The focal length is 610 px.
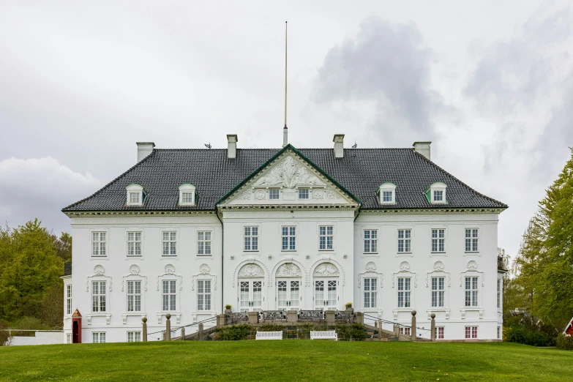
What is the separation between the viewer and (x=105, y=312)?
40188 millimetres

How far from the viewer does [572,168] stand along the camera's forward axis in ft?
141

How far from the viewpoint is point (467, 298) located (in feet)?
134

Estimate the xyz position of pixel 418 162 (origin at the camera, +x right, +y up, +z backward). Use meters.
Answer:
(9.68, 2.06, -44.88)

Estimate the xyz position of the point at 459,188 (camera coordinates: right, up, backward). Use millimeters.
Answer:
(11943, 177, -42469)

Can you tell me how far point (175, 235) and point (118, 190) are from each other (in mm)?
5221

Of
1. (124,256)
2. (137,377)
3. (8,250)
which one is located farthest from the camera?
(8,250)

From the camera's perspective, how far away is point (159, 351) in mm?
25203

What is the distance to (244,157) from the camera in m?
45.5

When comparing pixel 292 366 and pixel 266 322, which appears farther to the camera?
pixel 266 322

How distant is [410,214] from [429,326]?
743 centimetres

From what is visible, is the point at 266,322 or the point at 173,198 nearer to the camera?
the point at 266,322

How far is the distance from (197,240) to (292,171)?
7907mm

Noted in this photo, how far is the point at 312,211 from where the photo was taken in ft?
130

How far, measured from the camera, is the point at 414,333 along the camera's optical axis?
34344mm

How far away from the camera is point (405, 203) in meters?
41.2

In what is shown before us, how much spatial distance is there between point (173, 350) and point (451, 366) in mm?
11149

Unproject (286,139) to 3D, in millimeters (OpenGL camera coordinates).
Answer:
(0, 3709, -44156)

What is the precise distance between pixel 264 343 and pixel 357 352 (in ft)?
15.7

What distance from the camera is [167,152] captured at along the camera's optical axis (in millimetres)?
45938

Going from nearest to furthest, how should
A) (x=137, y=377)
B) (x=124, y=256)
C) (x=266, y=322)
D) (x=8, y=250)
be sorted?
(x=137, y=377)
(x=266, y=322)
(x=124, y=256)
(x=8, y=250)

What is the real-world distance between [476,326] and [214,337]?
1775 centimetres
